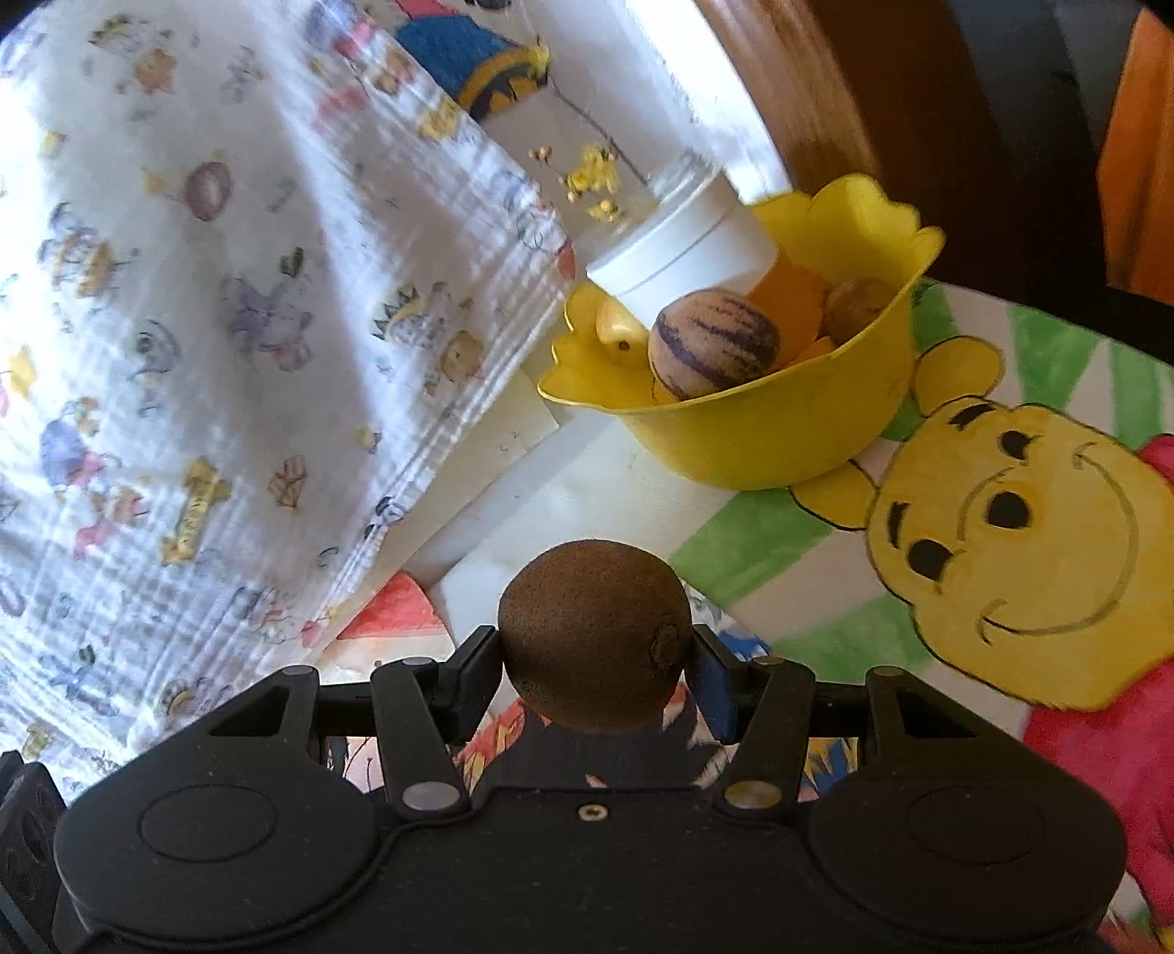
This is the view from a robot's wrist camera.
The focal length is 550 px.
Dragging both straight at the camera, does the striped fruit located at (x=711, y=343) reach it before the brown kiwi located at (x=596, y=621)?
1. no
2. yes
1. no
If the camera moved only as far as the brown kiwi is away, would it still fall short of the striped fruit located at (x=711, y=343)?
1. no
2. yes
2. yes
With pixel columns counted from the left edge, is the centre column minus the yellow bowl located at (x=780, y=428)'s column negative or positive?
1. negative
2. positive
1. negative
